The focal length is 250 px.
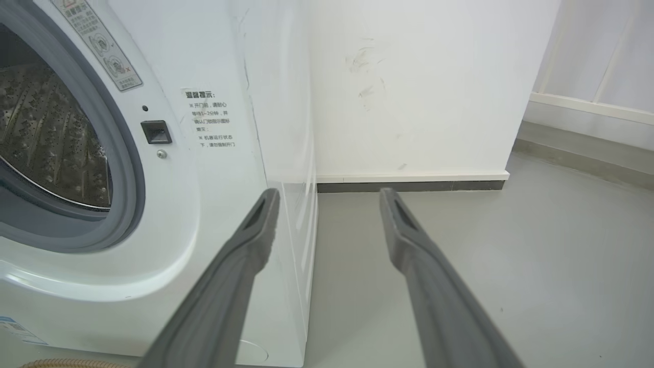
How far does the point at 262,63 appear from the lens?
23.3 cm

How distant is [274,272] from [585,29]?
1.59m

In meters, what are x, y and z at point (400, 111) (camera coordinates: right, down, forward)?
(0.240, -0.225, 0.813)

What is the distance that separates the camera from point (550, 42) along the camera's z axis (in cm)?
111.7

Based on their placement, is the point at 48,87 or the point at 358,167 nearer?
the point at 48,87

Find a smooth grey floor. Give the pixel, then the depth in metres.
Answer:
[511,265], 0.657 metres

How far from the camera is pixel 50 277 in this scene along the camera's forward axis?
1.219 ft

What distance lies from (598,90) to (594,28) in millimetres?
268

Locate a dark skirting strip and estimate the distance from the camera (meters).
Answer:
[460, 186], 0.939 meters

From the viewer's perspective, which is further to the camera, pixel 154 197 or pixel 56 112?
pixel 56 112

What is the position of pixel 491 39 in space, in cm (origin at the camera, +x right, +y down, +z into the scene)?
(46.6, -39.6, 69.2)

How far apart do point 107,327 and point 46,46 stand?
0.45 m

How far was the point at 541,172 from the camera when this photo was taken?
3.374 ft

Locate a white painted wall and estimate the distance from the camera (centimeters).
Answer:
[435, 77], 75.4 centimeters

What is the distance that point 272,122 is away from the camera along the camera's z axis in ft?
0.87

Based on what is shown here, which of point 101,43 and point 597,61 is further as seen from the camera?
point 597,61

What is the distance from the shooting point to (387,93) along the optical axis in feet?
2.58

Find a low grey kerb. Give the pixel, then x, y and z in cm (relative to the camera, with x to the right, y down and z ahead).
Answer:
(583, 156), at (108.7, -10.4, 102.0)

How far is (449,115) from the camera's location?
2.651ft

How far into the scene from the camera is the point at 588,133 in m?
1.19

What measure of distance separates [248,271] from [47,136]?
2.409 ft
